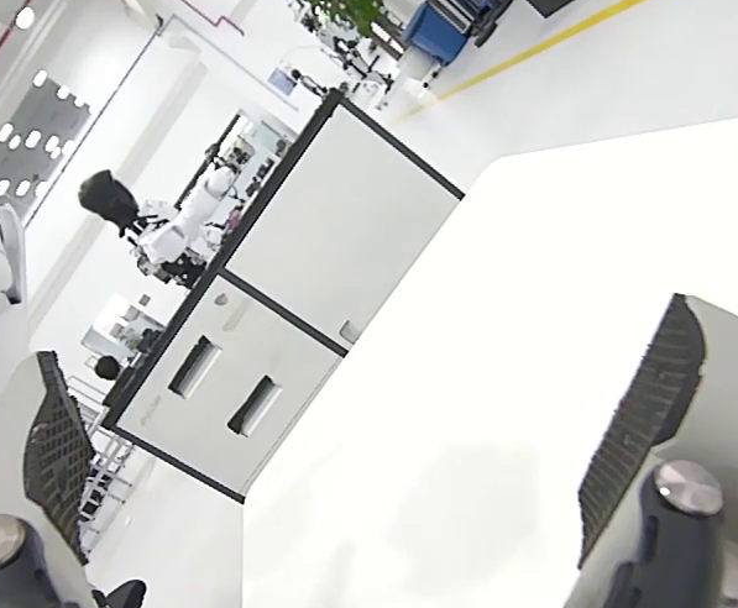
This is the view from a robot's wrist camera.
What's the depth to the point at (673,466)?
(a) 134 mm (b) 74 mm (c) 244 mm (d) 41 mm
(b) 74 mm
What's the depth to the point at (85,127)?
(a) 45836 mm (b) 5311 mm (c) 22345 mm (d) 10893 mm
(b) 5311 mm
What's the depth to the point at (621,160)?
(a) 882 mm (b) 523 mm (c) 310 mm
(b) 523 mm
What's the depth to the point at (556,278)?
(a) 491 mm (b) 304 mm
(a) 491 mm
